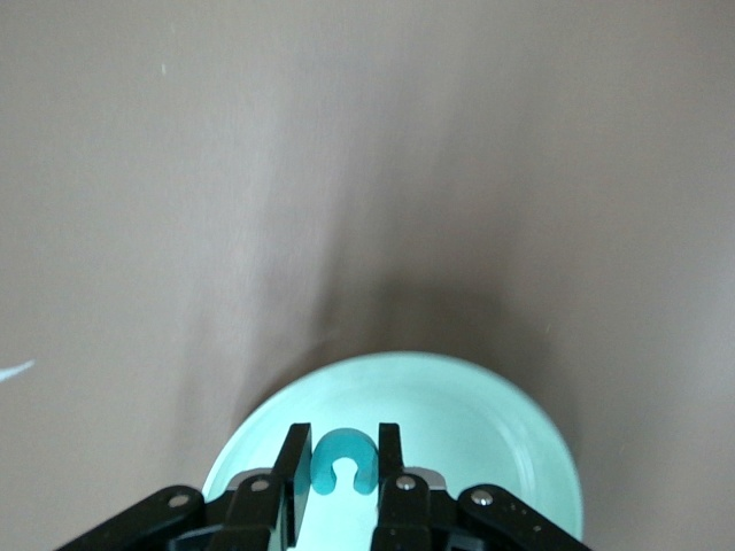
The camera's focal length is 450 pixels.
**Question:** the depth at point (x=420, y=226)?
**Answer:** About 9.0 in.

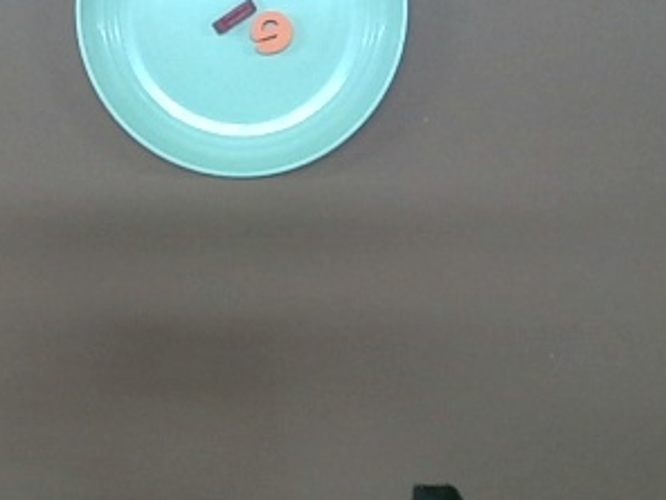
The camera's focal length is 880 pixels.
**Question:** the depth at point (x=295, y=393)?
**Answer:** About 23.5 in.

